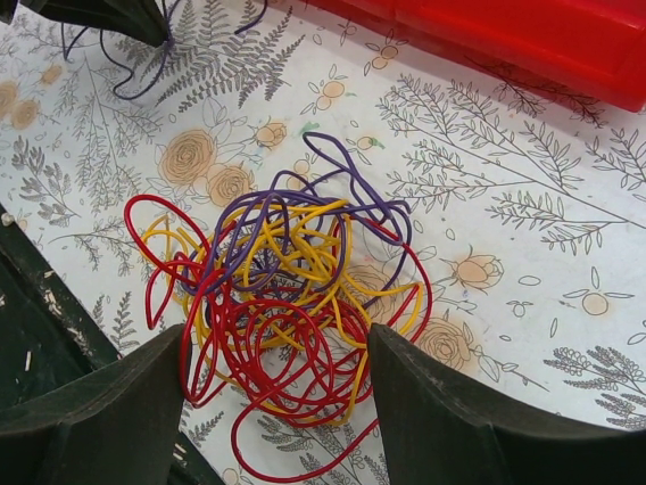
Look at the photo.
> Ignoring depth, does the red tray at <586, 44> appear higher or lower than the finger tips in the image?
higher
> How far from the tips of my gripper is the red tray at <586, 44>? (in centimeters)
approx. 16.8 centimeters
